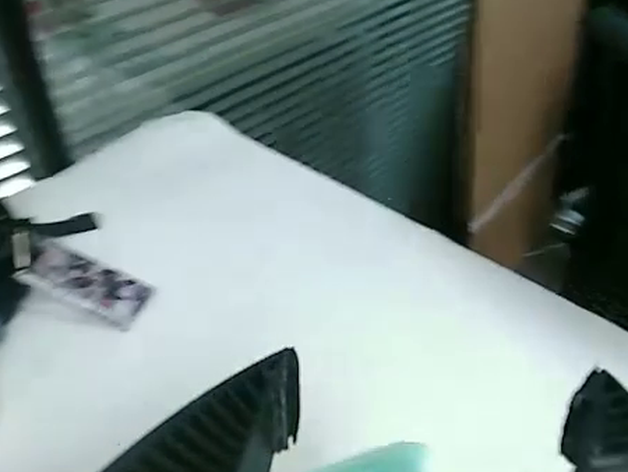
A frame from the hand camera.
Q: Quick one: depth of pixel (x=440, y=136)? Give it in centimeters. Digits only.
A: 127.4
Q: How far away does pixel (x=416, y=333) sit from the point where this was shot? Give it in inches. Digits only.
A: 20.1
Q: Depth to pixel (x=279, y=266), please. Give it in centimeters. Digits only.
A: 57.9
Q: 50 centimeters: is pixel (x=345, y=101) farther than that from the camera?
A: yes
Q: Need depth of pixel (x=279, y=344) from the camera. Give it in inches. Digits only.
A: 20.1
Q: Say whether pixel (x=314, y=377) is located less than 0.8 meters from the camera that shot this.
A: yes
